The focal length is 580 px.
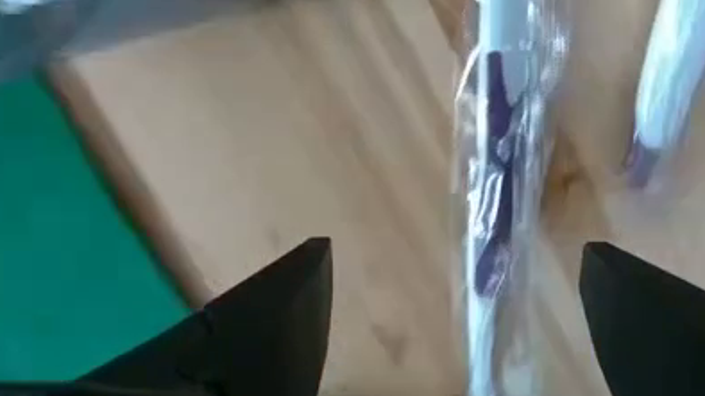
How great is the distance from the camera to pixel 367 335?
0.532 ft

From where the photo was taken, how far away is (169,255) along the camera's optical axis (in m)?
0.167

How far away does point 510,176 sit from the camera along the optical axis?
5.37 inches

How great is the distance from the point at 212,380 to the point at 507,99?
0.093m

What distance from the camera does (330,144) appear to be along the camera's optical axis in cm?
14.9

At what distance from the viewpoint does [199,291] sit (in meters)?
0.168

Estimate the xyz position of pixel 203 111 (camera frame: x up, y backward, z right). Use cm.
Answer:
(2.2, -15.3, -3.8)

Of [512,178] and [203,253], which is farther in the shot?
[203,253]

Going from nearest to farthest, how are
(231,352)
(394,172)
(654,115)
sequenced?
(231,352) → (654,115) → (394,172)

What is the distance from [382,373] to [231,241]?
0.056 metres

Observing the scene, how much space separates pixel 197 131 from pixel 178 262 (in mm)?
38

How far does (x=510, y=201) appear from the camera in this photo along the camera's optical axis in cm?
13.9

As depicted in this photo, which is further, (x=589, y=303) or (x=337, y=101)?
(x=337, y=101)

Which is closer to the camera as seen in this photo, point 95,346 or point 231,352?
point 231,352

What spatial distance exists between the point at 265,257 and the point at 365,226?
2.9 cm

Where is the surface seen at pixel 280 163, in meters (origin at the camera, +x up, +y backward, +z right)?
(0.009, -0.153, -0.018)

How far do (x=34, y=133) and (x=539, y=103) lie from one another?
13.3 cm

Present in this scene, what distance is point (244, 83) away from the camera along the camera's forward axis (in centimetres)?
14.9

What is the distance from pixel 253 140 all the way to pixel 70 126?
0.051 meters

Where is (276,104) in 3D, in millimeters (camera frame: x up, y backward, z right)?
(24, -149, -19)

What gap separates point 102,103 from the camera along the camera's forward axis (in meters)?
0.158

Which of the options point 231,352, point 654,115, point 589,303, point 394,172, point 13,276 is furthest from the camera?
point 13,276

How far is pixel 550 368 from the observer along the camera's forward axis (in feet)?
0.507
